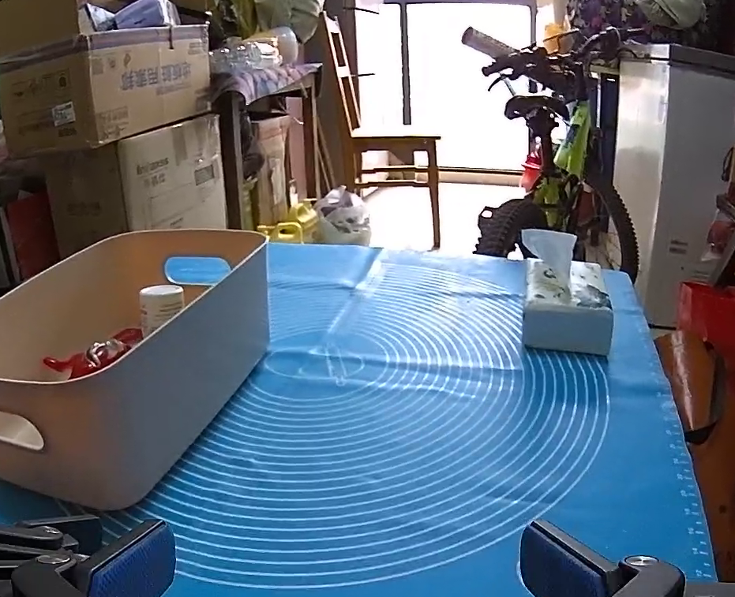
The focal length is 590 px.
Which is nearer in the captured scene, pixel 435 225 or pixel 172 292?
pixel 172 292

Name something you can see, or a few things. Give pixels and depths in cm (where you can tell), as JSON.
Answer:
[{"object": "red figure toy", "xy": [91, 352]}, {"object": "blue mat", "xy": [438, 438], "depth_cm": 44.5}, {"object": "tissue box", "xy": [566, 305], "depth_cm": 54.9}, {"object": "white bottle", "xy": [160, 305]}, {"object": "beige basket", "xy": [200, 408], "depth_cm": 44.0}]

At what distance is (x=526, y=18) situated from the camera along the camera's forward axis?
2950 millimetres

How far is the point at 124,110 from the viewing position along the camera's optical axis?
43.30 inches

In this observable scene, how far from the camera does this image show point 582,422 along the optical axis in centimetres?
45.8

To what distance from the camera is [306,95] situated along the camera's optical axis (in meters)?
2.10

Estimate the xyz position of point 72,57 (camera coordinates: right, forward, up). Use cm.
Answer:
(-55.0, 96.5, 48.1)

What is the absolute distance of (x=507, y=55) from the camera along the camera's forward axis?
57.18 inches

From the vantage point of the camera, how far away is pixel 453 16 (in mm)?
3030

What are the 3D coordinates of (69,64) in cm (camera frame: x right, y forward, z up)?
(-55.7, 97.2, 47.1)

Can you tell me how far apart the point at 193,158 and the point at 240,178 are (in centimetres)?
22.4

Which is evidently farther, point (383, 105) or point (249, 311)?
point (383, 105)

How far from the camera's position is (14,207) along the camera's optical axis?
1.17m

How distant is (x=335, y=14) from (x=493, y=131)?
1.27 m

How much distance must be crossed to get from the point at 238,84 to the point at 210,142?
0.16m

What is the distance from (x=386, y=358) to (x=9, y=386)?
0.35 m

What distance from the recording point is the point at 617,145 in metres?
2.00

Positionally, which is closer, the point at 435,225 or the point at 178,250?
the point at 178,250
